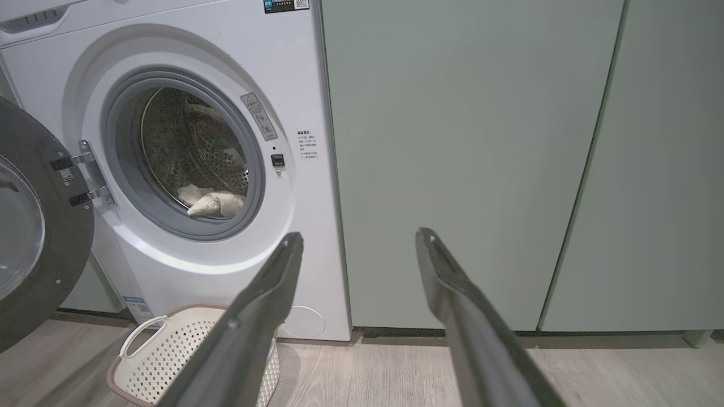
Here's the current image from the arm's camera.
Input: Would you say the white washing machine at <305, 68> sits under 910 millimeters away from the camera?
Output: yes
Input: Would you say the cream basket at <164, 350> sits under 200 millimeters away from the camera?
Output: no
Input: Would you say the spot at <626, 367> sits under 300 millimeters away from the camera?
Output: no
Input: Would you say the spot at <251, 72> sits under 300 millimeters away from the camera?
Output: no
